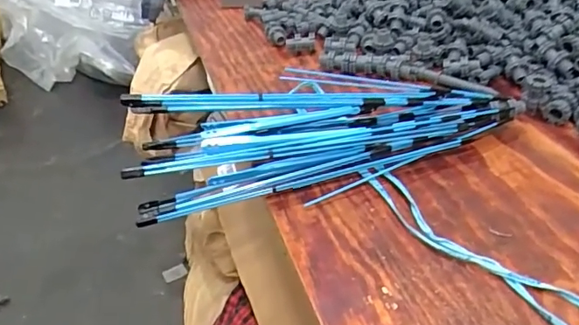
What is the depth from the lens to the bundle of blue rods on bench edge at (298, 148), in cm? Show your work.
Edges: (120, 171), (524, 108)
True size across the line of sight ≈ 36.5 cm
Size in the image = √((524 − 120)² + (171 − 108)²) = 409 px
Focal length ≈ 510 px
Depth = focal length × true size / size in the image = 510 × 36.5 / 409 = 45.5 cm
